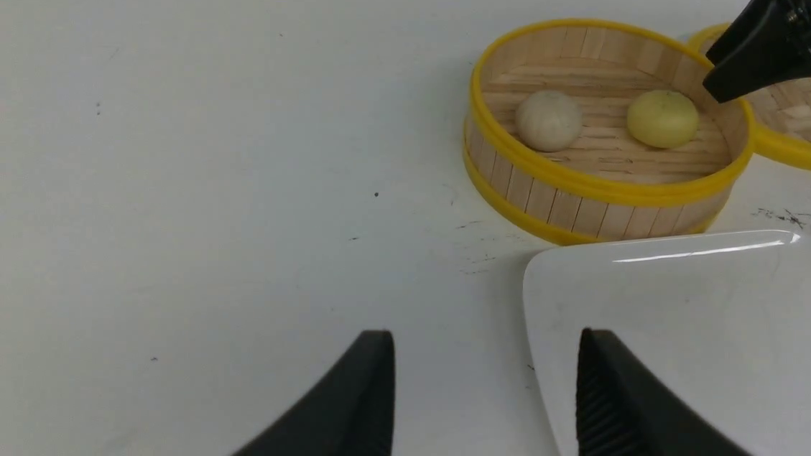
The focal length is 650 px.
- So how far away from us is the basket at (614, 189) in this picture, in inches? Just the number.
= 17.4
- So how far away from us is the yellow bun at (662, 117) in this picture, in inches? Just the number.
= 20.3
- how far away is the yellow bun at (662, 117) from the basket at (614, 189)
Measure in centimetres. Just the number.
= 11.0
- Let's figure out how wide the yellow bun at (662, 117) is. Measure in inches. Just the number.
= 2.2
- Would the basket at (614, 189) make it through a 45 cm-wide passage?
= yes
